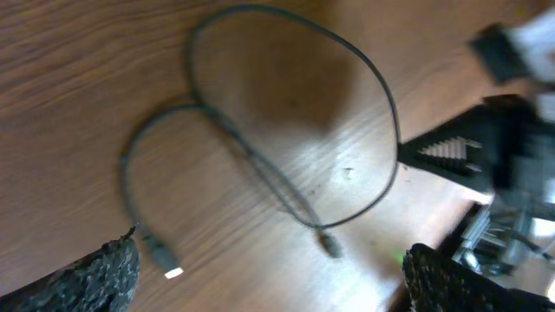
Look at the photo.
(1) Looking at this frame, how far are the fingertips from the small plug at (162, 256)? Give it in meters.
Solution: 0.152 m
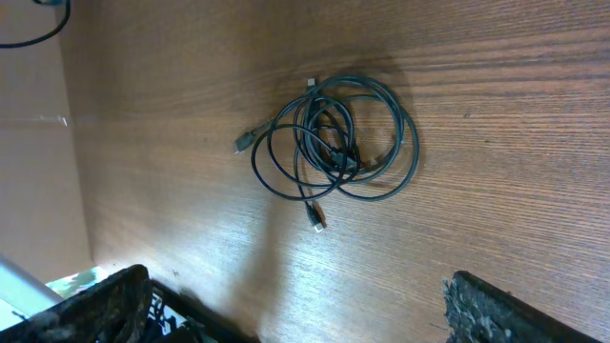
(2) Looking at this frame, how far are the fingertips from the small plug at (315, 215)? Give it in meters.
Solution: 0.226 m
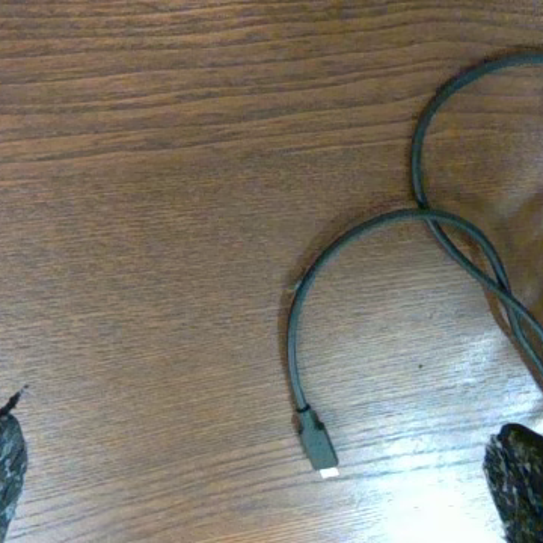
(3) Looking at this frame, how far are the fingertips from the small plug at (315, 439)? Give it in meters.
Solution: 0.137 m
